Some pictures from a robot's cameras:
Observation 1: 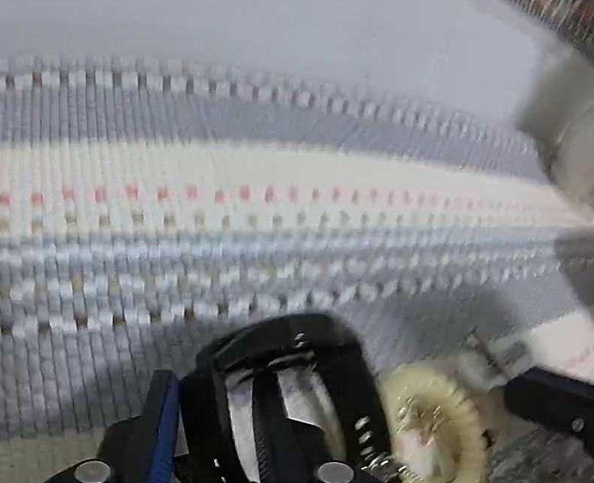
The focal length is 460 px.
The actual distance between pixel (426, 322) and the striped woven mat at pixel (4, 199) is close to 7.5 in.
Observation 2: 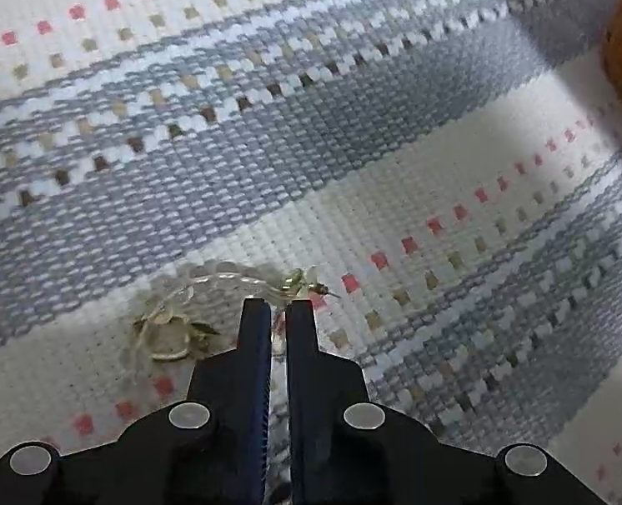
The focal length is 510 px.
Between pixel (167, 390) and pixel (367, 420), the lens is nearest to pixel (367, 420).
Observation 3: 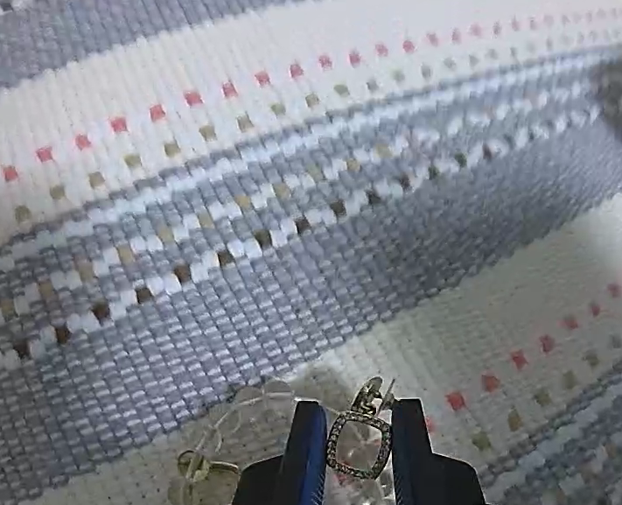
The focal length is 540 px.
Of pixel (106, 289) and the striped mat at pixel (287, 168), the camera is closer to pixel (106, 289).
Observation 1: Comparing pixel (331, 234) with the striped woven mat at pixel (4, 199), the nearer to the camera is the striped woven mat at pixel (4, 199).
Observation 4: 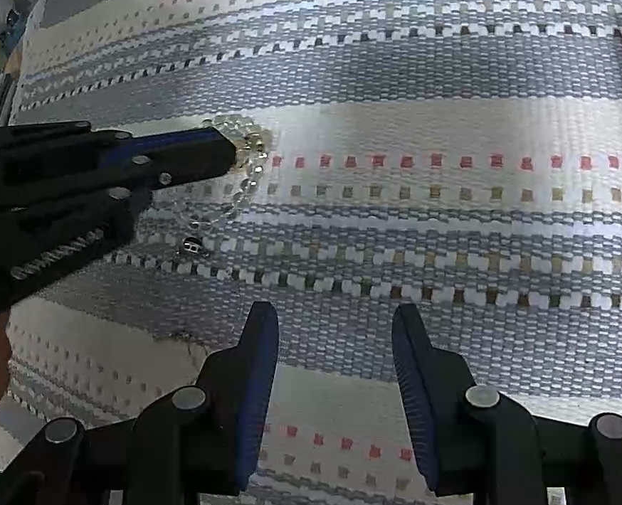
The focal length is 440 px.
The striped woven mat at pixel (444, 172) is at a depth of 6.9 in.
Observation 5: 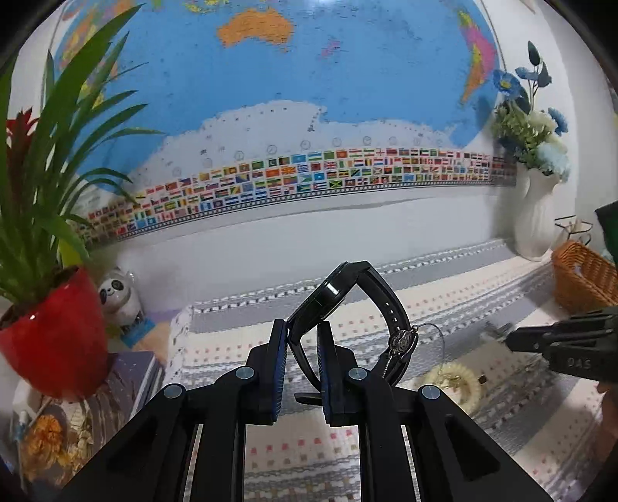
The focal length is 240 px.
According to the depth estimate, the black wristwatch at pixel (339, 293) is 4.5 in from the camera.
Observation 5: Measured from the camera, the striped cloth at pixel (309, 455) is 5.4 in away.
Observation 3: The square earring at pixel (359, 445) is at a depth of 5.3 in.
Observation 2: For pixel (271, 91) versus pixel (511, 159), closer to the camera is pixel (271, 91).
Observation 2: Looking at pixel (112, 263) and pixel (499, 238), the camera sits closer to pixel (112, 263).
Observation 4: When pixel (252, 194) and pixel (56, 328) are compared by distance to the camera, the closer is pixel (252, 194).
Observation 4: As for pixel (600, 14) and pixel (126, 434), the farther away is pixel (600, 14).
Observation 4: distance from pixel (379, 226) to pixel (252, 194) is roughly 2.6 in
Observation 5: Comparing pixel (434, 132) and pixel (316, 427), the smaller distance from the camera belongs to pixel (316, 427).
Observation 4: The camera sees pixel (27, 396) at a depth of 10.7 in.
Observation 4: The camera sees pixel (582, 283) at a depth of 5.7 in.
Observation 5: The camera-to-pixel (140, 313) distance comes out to 11.9 in.
